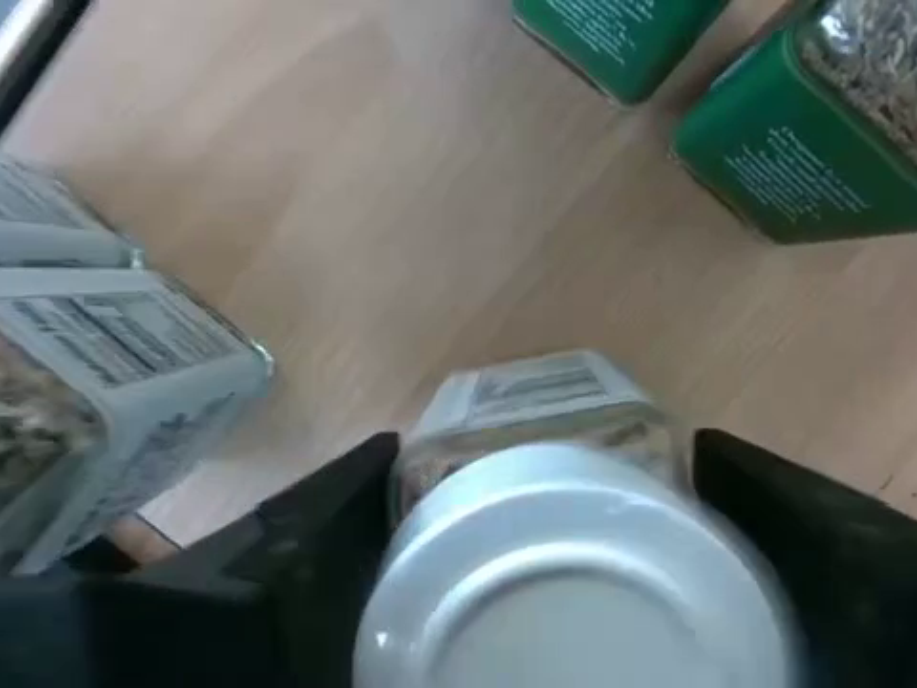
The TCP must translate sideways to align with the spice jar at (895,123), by 1.8 inches right.
